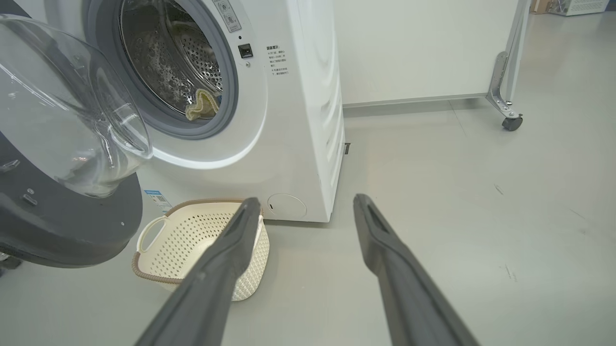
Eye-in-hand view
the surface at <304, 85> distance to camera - 16.6 inches
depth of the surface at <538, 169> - 27.5 inches
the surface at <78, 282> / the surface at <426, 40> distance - 56.3 inches
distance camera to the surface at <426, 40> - 35.1 inches
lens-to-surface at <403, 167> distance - 32.2 inches
